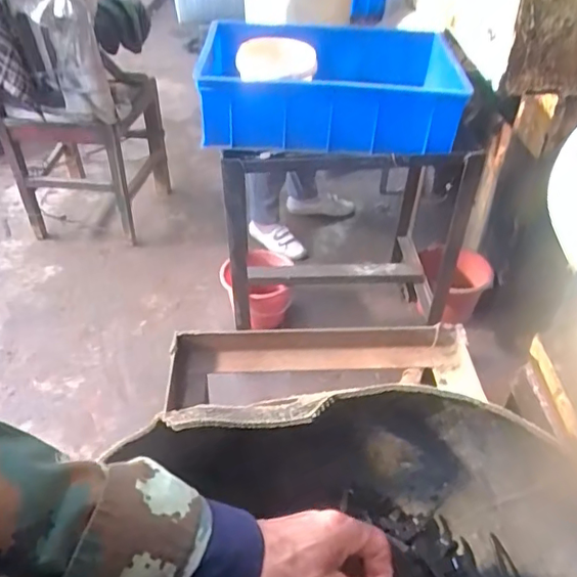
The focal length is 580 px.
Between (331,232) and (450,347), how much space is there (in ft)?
4.96

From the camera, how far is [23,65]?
1637 mm

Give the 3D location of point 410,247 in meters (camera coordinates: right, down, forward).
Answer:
(0.365, -0.124, 1.735)

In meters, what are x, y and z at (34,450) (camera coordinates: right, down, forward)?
(-0.145, 0.093, 0.332)

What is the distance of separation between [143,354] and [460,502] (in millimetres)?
1361

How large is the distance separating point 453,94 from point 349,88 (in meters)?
0.19

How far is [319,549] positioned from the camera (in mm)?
381

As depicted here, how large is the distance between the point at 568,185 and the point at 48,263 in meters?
1.91

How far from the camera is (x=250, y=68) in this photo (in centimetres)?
123.9

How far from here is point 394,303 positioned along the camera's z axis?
187.3cm

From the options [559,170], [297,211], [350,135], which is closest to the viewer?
[559,170]

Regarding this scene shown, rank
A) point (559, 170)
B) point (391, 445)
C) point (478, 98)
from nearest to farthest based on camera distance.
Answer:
point (391, 445) < point (559, 170) < point (478, 98)

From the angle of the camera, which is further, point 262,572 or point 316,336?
point 316,336

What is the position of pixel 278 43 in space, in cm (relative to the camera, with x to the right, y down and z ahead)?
(-2.1, -53.4, 126.7)

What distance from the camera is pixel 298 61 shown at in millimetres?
1292

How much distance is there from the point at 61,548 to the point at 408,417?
30.9 centimetres

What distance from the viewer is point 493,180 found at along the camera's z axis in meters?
1.65

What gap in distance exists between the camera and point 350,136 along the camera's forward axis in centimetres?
115.3

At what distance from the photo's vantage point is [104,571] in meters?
0.31

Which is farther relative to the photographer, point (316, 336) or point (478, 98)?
point (478, 98)

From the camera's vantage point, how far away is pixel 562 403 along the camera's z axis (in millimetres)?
596

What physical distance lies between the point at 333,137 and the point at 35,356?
1.10 meters

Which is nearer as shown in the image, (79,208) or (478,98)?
(478,98)
